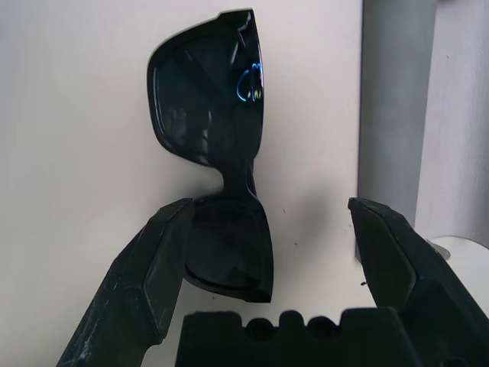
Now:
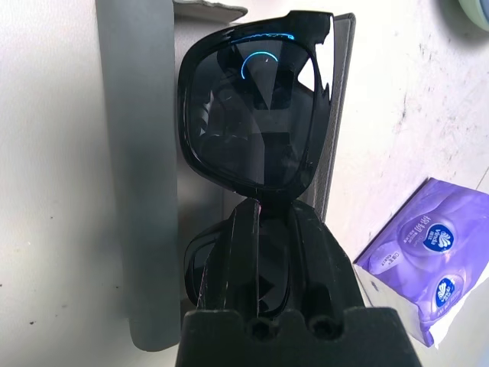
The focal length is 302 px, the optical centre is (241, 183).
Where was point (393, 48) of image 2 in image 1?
out of view
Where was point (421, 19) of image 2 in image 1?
out of view
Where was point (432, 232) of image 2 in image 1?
out of view
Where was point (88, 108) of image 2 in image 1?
[351, 79]
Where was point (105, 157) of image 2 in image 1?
[358, 118]
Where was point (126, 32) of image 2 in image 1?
[404, 13]
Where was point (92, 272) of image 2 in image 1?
[337, 211]
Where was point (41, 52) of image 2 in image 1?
[329, 40]
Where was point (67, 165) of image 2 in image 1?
[333, 124]
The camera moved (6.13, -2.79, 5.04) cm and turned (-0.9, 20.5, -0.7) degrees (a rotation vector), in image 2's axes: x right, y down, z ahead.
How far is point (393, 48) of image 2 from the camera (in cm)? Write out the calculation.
Match in image 1: out of view, so can't triangulate
Depth by eye ≈ 20.8 cm
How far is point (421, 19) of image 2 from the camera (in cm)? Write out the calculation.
Match in image 1: out of view, so can't triangulate
Depth by eye ≈ 21.4 cm
